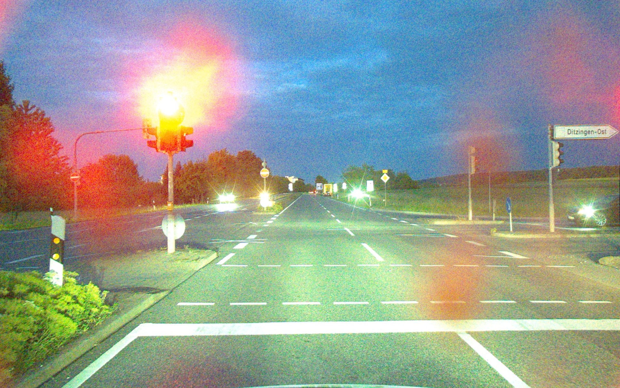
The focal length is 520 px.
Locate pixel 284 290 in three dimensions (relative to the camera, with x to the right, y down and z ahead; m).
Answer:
(-0.47, 1.49, 8.15)

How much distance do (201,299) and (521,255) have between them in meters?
8.93

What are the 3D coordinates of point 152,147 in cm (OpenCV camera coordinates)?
(-363, -91, 1166)

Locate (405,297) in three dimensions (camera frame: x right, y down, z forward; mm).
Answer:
(1310, 1484, 7589)

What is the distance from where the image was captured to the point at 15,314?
4.33 meters

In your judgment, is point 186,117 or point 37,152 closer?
point 186,117

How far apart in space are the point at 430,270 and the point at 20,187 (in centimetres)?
3682

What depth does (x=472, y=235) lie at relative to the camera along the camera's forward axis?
19.3 m

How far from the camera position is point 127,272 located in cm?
987

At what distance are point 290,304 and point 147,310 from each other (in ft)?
6.21

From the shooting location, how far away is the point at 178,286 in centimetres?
839

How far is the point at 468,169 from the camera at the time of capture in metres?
27.2

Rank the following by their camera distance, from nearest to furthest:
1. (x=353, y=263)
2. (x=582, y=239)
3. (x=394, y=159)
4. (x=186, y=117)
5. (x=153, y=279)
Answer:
(x=153, y=279)
(x=353, y=263)
(x=186, y=117)
(x=582, y=239)
(x=394, y=159)

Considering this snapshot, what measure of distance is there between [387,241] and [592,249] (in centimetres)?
581

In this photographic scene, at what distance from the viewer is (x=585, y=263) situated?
11.7 metres

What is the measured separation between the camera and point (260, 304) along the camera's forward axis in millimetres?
7298

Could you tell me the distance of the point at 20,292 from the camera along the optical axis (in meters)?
4.92

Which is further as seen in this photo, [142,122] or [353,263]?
[142,122]

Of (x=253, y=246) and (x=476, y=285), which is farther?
(x=253, y=246)

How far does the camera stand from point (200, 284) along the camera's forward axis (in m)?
8.72

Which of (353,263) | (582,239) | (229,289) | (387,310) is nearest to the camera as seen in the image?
(387,310)

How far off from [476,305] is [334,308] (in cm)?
195

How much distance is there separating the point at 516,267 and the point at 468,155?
16.7 m
